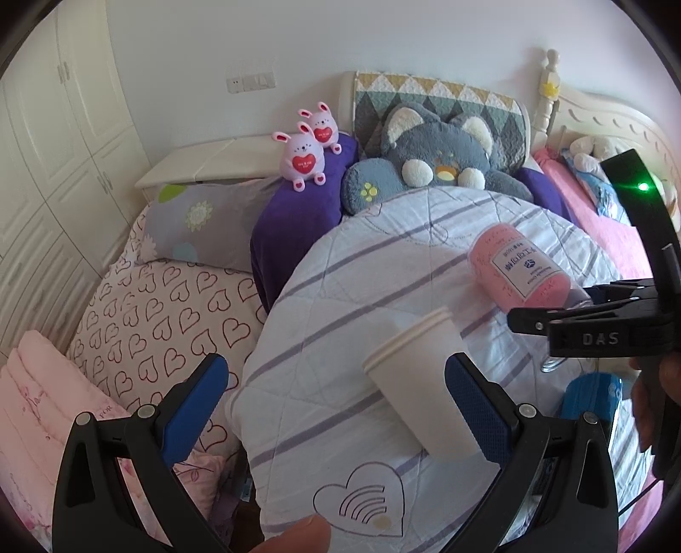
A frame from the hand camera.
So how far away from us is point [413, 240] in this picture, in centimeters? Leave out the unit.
28.4

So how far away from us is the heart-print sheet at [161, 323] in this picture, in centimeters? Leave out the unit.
72.3

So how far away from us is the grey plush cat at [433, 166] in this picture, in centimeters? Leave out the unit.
71.2

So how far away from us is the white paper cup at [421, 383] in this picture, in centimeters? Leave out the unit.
13.7

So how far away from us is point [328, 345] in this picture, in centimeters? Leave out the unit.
21.1

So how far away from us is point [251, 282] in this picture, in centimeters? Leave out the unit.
79.0

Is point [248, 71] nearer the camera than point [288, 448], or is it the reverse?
point [288, 448]

